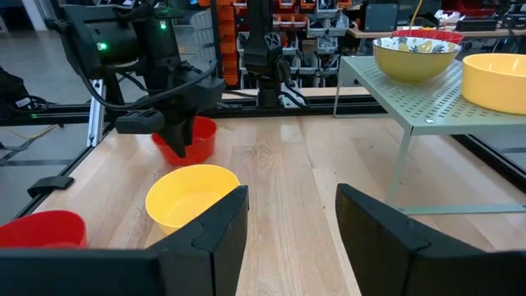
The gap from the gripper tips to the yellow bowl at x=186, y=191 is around 31.3 cm.
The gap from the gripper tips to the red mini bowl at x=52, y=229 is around 35.2 cm.
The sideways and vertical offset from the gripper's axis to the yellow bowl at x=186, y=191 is 12.5 cm left and 14.1 cm down.
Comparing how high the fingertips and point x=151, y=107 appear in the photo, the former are lower.
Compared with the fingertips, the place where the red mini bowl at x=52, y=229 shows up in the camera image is lower.
